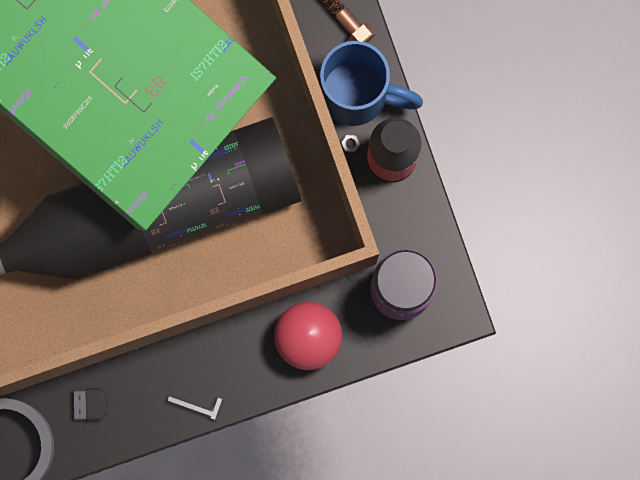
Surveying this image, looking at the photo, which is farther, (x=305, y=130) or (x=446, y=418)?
(x=446, y=418)

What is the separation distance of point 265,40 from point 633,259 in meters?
1.062

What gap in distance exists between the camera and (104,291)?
95.82 inches

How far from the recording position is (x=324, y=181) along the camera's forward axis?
8.019 ft

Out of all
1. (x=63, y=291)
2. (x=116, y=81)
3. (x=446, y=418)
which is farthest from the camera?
(x=446, y=418)

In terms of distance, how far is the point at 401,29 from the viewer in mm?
3403

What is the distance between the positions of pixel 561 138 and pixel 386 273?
3.669 ft

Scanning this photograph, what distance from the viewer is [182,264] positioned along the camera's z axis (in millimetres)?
2436

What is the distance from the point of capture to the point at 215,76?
230.4 centimetres

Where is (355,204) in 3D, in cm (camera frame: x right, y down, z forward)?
(3.4, -3.4, 232.5)

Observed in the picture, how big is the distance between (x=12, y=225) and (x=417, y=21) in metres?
1.099

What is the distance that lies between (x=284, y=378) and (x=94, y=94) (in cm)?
35.7

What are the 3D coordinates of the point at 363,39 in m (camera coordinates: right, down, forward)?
(0.043, -0.199, 2.435)

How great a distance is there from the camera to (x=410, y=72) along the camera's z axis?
133.76 inches

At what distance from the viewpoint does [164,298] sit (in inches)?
95.80

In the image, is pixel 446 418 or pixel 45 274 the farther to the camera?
pixel 446 418

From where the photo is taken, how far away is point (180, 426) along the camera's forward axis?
2424 mm
